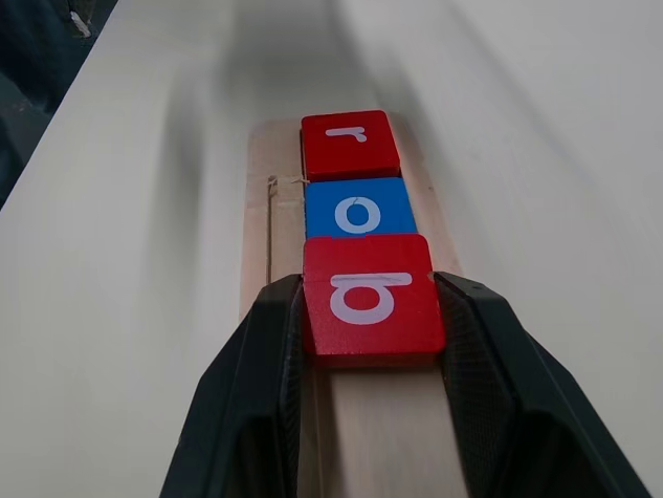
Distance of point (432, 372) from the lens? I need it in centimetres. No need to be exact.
~10 cm.
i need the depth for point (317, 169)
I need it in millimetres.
~127 mm.
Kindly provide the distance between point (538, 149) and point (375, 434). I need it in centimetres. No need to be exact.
~13 cm.
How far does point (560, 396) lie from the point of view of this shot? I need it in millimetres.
~62 mm.
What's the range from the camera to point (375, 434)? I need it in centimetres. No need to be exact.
~9 cm.
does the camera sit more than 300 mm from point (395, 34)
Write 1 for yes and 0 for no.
0
